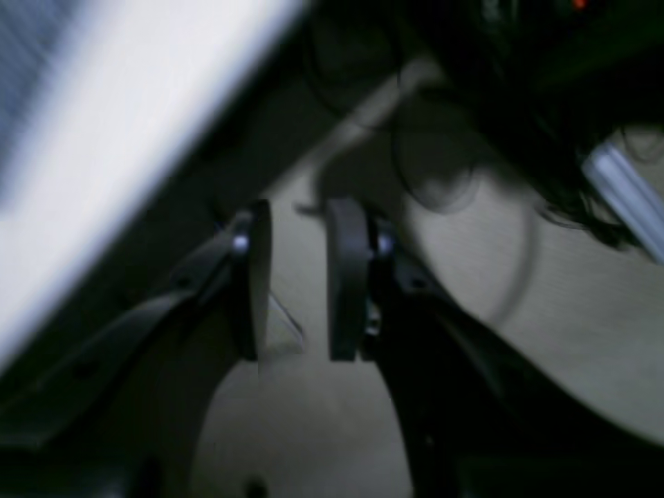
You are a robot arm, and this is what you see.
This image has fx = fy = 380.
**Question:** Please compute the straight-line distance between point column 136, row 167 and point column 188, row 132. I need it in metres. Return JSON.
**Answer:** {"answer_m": 0.03}

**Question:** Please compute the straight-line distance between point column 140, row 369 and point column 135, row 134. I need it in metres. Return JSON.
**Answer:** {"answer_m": 0.12}

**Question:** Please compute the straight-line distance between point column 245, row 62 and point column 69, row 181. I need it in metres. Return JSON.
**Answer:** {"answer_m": 0.10}

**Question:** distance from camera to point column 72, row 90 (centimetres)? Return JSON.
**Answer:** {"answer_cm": 15}

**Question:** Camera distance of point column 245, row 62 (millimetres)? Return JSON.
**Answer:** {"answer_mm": 128}

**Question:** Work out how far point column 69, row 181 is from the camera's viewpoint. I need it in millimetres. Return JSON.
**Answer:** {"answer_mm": 163}

